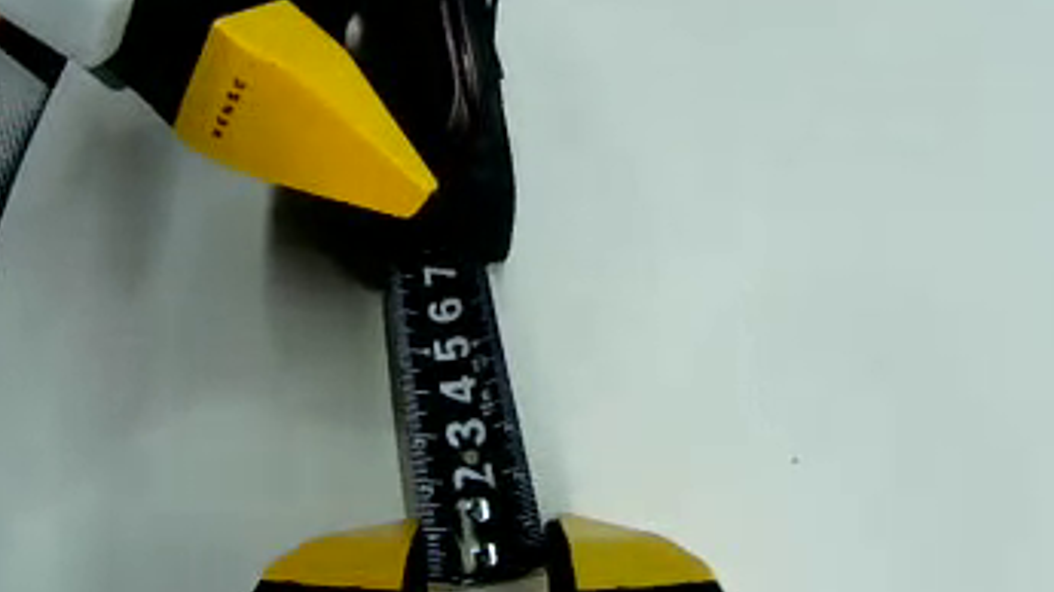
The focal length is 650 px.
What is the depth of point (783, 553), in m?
0.11
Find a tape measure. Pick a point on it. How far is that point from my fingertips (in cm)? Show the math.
Where the fingertips would meet: pixel (488, 515), depth ≈ 12.5 cm
Tape measure: pixel (468, 483), depth ≈ 11.6 cm
Forward = object depth − fingertip depth = 11.6 − 12.5 = -0.9 cm
Right of the fingertips ≈ -0.4 cm
Down from the fingertips ≈ -1.2 cm
Straight-line distance = √(forward² + right² + down²) = √((-0.9)² + (-0.4)² + (-1.2)²) = 1.6 cm
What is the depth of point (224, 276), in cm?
17.3
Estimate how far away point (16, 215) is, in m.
0.20
